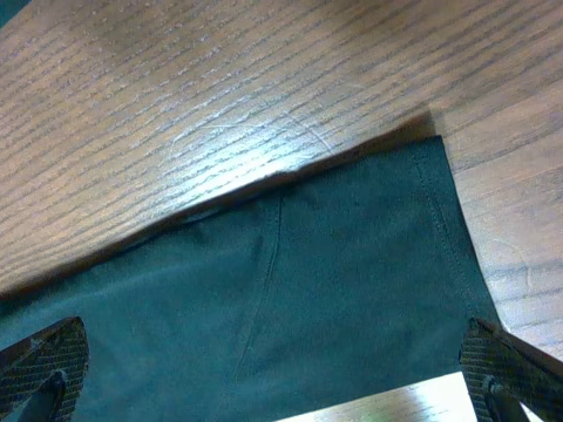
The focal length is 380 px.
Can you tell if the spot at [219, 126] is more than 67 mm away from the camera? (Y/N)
Y

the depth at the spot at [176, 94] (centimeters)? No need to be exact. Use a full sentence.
In this image, the depth of the spot at [176, 94] is roughly 15 cm.

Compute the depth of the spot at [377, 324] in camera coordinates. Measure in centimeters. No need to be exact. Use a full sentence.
The range from the camera to the spot at [377, 324] is 19 cm.

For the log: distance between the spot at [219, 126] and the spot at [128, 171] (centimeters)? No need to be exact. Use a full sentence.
From the spot at [219, 126] to the spot at [128, 171] it is 5 cm.

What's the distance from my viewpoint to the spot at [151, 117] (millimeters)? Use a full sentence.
From where the picture was taken, the spot at [151, 117] is about 152 mm away.

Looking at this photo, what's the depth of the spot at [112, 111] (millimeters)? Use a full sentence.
The estimated depth of the spot at [112, 111] from the camera is 152 mm.

